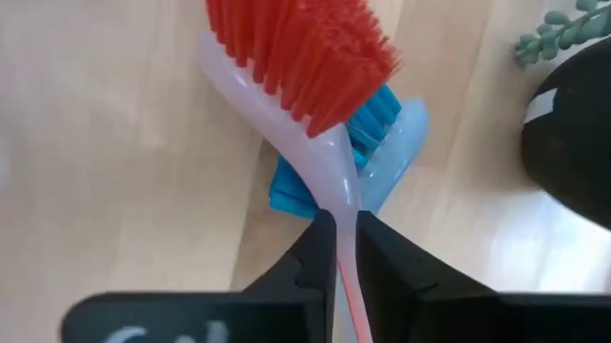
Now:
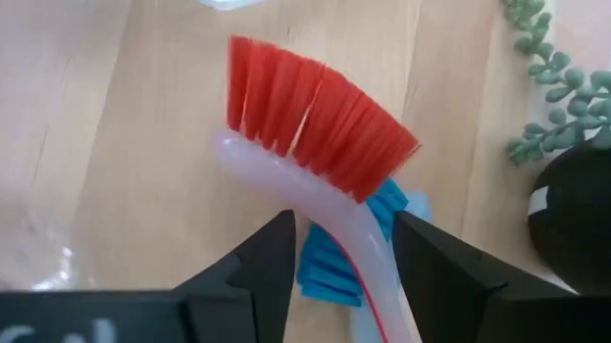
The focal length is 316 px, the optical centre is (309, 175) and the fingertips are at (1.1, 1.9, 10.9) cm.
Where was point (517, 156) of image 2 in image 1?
[525, 55]
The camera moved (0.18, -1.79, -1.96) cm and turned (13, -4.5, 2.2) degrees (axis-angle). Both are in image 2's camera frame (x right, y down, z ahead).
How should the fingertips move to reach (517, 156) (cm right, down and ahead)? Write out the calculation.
In image 1: (525, 55)
Lens distortion: small
With the camera's turn undone = (525, 55) rotated by (-13, 4.5, -2.2) degrees = (545, 119)
Shift in y = 119 − 156 = -37 px
Pixels from centre = 119 − 175 = -56 px
Depth = (focal length × move down − pixels from centre × move ahead) ÷ shift = (316 × (-1.79) − (-56) × (-1.96)) ÷ (-37) = (-565.64 − 109.76) ÷ (-37) = -675.4 ÷ (-37) = 18.3 cm
Right of the camera ≈ 12.2 cm
Down from the camera ≈ -1.1 cm
From the fingertips = (right, down, depth) − fingertips = (12.2, -1.1, 18.3) − (1.1, 1.9, 10.9) = (11.1, -3.0, 7.4) cm
Between the fingers? no
